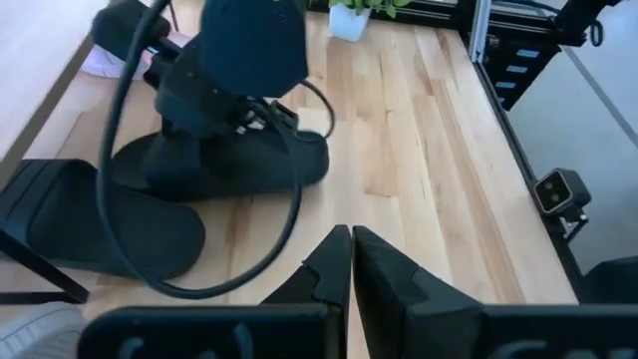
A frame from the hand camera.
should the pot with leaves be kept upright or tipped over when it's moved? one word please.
upright
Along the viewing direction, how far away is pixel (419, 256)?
Its depth is about 35.8 cm.
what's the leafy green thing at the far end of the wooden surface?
a potted plant
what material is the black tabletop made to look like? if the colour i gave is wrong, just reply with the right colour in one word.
tan
